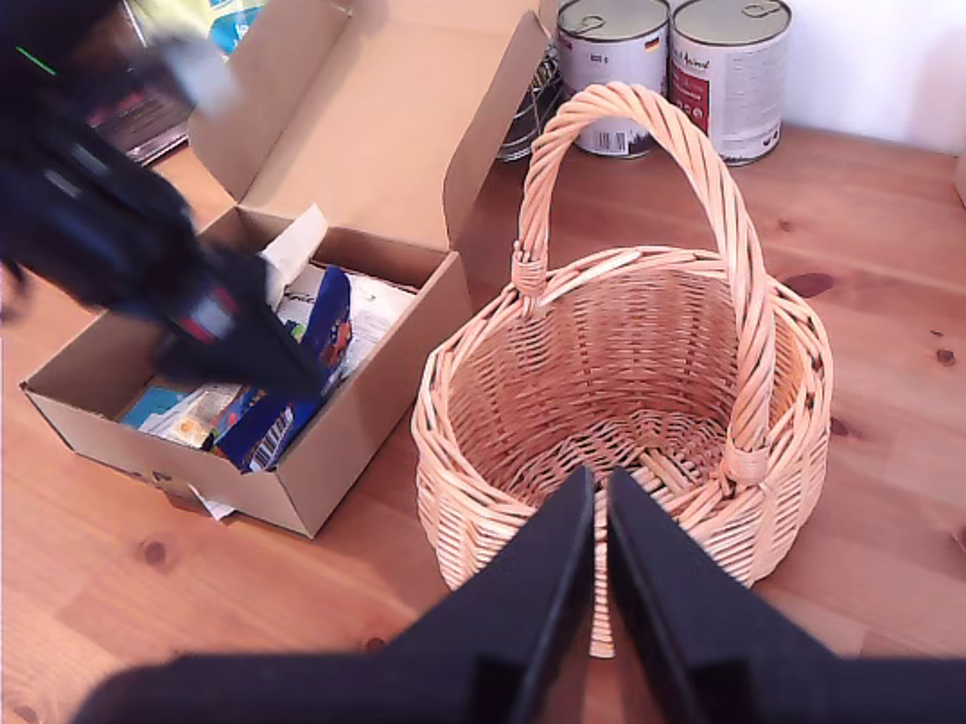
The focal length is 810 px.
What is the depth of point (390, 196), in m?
0.60
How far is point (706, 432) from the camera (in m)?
0.51
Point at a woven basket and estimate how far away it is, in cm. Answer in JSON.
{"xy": [631, 372], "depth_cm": 51.7}
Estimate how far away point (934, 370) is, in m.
0.54
